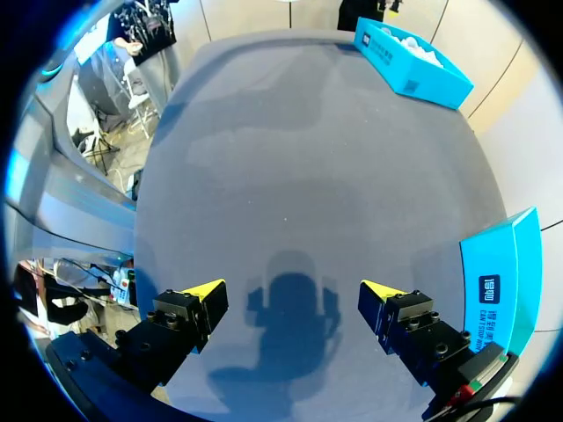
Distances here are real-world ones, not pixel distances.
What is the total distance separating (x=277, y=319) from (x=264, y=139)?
303mm

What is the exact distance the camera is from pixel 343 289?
0.812 ft

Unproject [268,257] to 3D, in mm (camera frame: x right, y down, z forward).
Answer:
(-36, 59, 260)

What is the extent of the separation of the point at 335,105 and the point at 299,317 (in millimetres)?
409

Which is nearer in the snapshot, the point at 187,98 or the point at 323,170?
the point at 323,170

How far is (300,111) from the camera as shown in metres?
0.338

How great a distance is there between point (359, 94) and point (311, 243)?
1.227ft

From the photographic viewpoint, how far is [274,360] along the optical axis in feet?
0.708

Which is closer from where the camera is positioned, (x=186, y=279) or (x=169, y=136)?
(x=186, y=279)

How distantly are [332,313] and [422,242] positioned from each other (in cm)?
19.6

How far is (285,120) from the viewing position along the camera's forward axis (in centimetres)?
33.0

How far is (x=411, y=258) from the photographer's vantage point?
0.258 metres

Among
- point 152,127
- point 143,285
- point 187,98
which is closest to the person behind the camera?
point 143,285

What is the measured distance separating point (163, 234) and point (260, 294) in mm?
202

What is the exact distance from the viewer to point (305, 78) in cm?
37.5

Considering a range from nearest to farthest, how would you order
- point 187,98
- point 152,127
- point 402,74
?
point 402,74, point 187,98, point 152,127

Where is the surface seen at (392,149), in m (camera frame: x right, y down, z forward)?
(0.197, -0.134, 0.315)

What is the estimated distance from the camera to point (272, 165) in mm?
301

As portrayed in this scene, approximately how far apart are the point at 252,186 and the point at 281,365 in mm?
288

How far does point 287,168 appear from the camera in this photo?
11.80 inches

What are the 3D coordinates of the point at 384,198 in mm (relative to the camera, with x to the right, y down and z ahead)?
(154, -30, 286)

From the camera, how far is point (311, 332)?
230 millimetres

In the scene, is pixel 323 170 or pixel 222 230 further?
pixel 323 170
